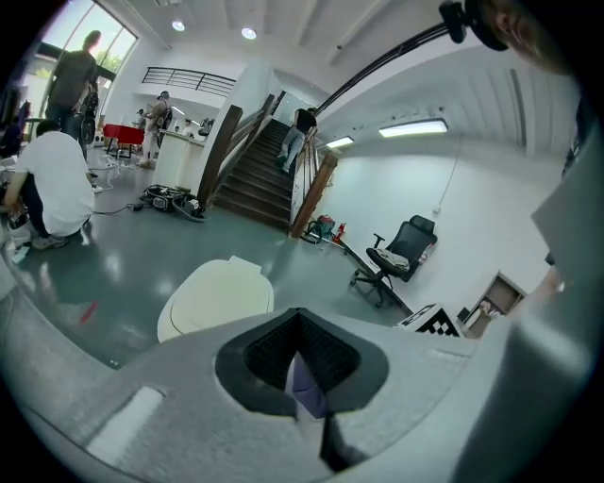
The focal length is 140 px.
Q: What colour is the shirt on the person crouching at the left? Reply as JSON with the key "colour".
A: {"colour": "white"}
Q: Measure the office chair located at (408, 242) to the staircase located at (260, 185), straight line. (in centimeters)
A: 241cm.
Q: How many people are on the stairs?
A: There is one person on the stairs.
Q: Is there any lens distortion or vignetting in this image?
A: Yes, strong fisheye distortion and dark corners
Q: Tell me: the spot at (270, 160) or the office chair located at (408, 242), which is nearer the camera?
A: The office chair located at (408, 242).
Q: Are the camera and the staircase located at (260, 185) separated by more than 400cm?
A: No.
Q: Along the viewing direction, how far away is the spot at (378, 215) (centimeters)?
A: 229cm.
